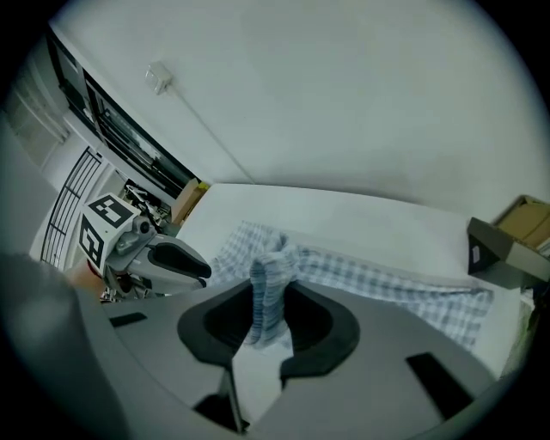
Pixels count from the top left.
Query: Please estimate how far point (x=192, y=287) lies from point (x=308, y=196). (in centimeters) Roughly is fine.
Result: 31 cm
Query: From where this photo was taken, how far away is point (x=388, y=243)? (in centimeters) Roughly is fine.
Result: 18 cm
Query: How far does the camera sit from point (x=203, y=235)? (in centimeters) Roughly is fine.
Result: 47 cm
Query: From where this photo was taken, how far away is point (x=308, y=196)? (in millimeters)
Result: 325 mm
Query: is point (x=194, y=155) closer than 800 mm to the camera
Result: Yes
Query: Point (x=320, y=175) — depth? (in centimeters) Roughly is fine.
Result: 40 cm
